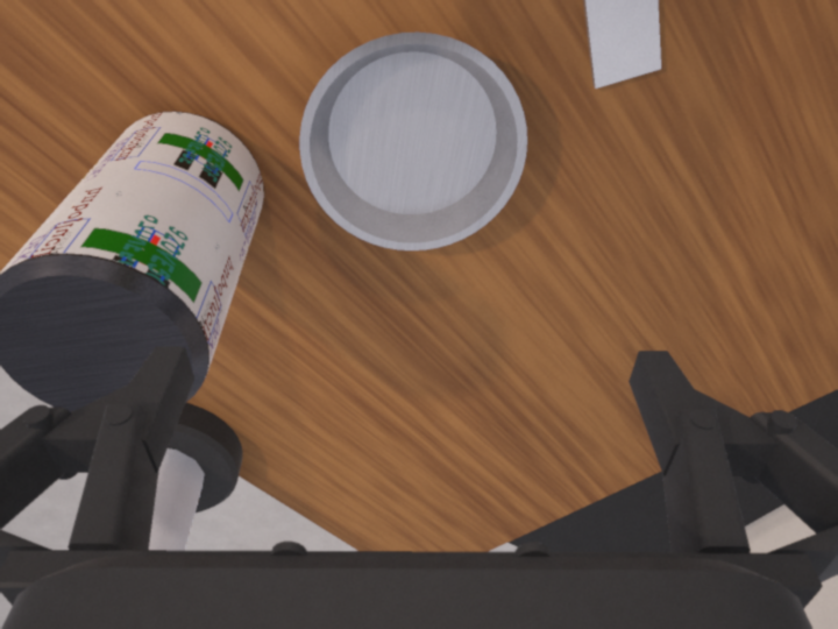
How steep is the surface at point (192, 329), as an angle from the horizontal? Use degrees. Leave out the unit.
46

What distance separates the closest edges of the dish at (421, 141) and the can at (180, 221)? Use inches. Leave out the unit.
1

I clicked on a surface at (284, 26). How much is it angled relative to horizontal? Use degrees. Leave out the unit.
0

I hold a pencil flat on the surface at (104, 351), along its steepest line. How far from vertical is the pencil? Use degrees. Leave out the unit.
90

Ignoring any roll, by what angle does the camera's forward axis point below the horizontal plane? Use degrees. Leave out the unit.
53

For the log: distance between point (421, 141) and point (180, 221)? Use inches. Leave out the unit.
5

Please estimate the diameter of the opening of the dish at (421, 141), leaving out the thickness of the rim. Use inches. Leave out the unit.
3

